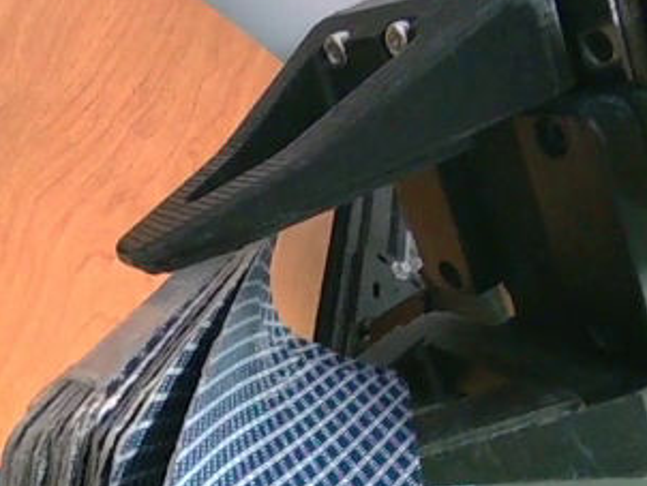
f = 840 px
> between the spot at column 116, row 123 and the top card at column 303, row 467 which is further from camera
The spot at column 116, row 123.
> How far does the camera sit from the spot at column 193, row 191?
15cm.
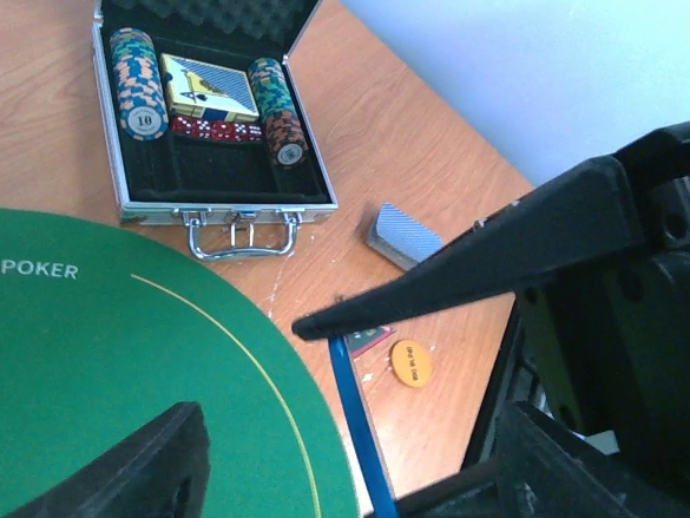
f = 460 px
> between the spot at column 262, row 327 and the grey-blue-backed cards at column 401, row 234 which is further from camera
The grey-blue-backed cards at column 401, row 234.
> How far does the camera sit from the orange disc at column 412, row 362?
47cm.
